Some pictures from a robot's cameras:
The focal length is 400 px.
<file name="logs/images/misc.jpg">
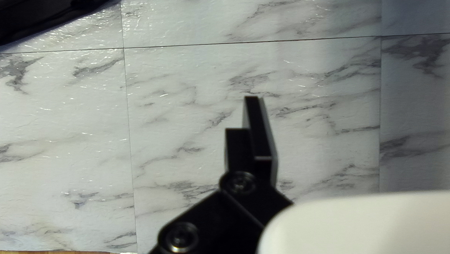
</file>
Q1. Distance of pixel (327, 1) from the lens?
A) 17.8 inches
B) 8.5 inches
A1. A

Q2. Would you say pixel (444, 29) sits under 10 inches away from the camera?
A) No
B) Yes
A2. A

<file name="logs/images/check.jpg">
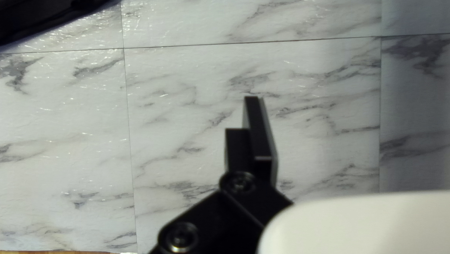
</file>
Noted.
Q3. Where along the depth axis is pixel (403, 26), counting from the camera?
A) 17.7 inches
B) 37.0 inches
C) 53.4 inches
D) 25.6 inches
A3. A

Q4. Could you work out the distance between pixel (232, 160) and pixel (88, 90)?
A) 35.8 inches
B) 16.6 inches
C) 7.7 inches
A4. B

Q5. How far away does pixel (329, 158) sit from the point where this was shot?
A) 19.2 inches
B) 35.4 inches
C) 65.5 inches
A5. A

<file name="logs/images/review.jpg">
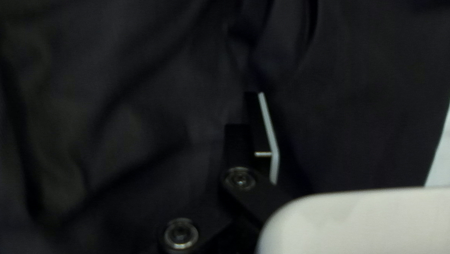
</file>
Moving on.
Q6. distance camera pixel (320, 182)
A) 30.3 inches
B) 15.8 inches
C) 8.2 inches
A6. C

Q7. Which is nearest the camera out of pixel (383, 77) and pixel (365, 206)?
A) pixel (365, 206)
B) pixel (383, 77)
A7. A

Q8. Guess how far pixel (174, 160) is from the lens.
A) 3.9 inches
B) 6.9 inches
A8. B

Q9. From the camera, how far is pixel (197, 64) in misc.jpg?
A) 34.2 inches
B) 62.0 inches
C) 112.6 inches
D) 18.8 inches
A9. D

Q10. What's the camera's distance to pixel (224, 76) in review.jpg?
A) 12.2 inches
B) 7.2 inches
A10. B

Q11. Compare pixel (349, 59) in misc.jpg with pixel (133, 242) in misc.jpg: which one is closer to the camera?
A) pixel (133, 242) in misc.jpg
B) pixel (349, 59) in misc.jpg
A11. B

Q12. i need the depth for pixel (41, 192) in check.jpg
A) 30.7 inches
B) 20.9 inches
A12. B

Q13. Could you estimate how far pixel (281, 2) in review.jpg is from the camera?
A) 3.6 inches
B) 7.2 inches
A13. B

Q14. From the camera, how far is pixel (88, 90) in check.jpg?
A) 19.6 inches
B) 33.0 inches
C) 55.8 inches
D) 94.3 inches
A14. A

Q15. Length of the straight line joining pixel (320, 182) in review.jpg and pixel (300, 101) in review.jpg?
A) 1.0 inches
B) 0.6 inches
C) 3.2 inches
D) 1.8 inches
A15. D

